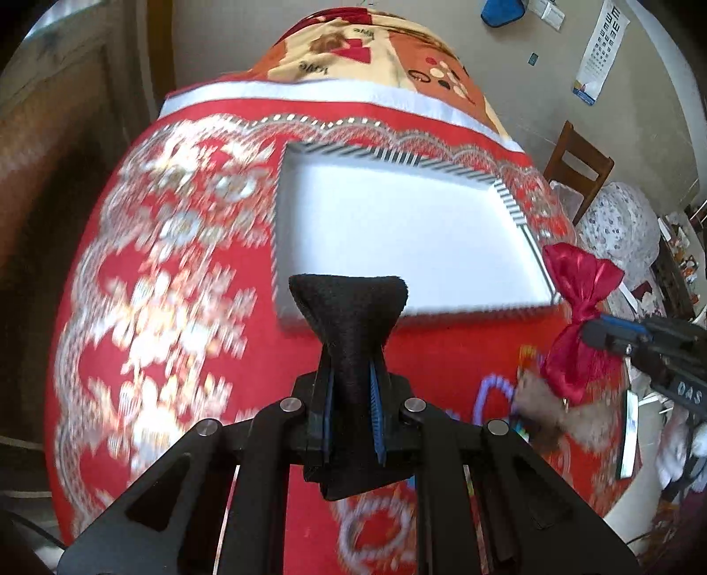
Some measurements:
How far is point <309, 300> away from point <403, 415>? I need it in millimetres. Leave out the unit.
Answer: 61
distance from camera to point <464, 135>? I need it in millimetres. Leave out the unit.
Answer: 401
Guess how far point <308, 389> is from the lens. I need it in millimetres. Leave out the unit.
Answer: 99
